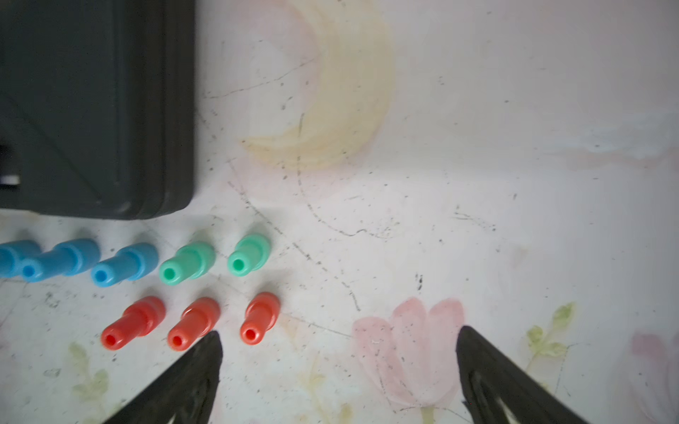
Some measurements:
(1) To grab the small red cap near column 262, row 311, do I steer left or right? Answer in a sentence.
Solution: The small red cap near column 262, row 311 lies to the gripper's left.
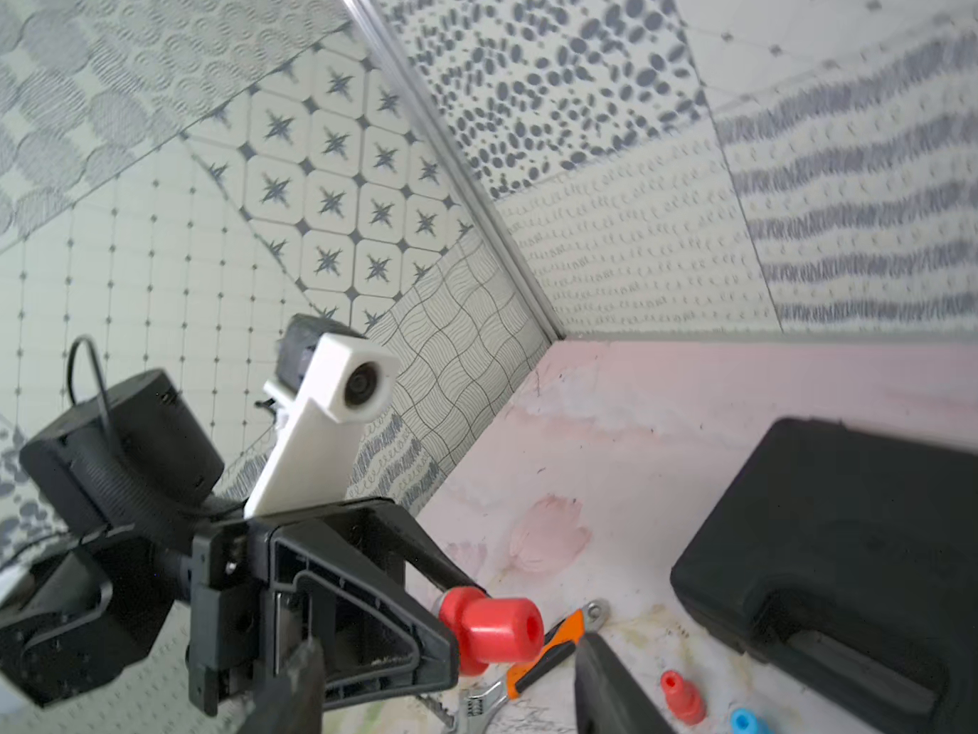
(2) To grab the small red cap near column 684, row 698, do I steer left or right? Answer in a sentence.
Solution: The small red cap near column 684, row 698 lies to the gripper's right.
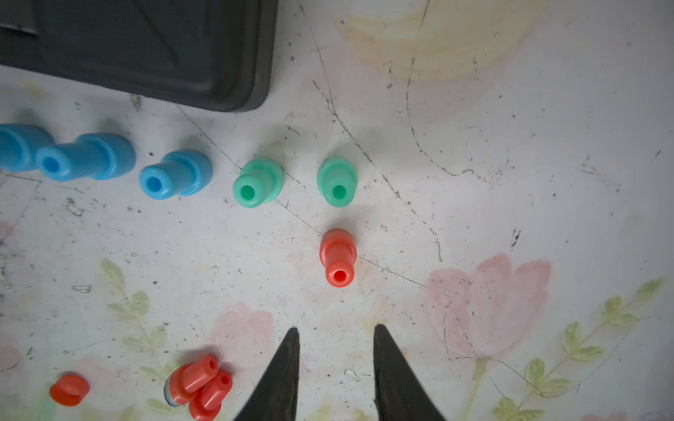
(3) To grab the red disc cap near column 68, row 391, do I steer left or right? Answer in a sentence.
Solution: The red disc cap near column 68, row 391 lies to the gripper's left.
